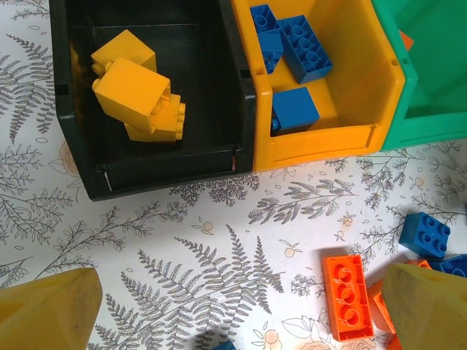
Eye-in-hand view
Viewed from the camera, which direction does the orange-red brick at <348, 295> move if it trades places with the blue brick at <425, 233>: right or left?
Right

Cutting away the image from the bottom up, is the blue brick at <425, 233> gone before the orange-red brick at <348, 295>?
No

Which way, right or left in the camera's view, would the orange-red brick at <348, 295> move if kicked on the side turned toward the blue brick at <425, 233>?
Left

